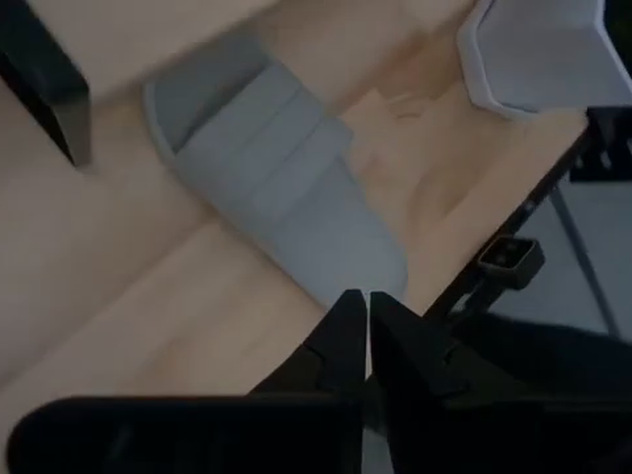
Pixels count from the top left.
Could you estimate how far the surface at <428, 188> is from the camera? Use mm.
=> 399 mm.
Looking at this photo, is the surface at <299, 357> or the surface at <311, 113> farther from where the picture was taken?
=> The more distant is the surface at <311, 113>.
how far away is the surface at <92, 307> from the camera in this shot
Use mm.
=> It's about 277 mm away.
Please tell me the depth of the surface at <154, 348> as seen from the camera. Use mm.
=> It's 296 mm away.
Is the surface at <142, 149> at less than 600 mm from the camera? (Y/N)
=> Y
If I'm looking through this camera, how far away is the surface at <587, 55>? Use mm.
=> I'd say 300 mm.
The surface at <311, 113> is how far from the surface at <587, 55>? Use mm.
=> Roughly 204 mm.
